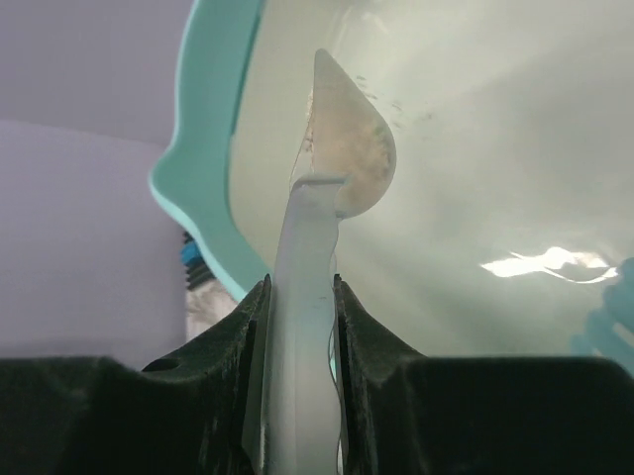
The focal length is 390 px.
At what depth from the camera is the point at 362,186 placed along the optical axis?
0.165 meters

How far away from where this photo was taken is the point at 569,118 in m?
0.242

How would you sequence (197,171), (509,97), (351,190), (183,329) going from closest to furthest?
(351,190), (509,97), (197,171), (183,329)

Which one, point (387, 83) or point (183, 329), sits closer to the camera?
point (387, 83)

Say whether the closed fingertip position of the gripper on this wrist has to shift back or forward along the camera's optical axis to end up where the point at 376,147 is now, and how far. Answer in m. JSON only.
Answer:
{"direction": "forward", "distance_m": 0.021}

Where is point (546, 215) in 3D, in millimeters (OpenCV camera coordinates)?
(147, -16, 250)

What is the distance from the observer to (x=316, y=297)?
0.411 feet

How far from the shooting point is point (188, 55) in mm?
354

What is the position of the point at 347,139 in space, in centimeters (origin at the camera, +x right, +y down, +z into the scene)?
(1.2, -4.3, 16.8)

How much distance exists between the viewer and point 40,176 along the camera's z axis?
71.2 cm

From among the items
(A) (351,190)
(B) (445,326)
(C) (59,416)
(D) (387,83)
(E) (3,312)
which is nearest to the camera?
(C) (59,416)

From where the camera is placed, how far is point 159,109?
0.714 m

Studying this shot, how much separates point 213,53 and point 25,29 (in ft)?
0.964

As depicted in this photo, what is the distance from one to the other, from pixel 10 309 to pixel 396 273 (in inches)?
27.27

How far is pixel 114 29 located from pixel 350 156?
18.76 inches

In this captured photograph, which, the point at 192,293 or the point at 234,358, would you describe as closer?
the point at 234,358

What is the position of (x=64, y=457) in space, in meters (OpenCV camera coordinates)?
(-0.021, 0.018, 0.032)

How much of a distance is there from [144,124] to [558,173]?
29.63 inches

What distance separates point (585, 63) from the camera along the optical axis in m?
0.235

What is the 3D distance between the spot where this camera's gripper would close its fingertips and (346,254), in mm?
255

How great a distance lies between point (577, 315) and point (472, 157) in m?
0.130

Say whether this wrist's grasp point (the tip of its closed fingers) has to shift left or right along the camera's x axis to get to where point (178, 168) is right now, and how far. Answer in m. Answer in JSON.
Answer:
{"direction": "left", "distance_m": 0.129}

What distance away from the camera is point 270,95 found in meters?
0.424

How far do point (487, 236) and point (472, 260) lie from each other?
22 millimetres

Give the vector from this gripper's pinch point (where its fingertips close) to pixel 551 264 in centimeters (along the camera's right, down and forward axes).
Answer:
(15.5, -0.4, 9.8)

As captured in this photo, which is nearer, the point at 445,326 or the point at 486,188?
the point at 486,188

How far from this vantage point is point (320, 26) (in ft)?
1.335
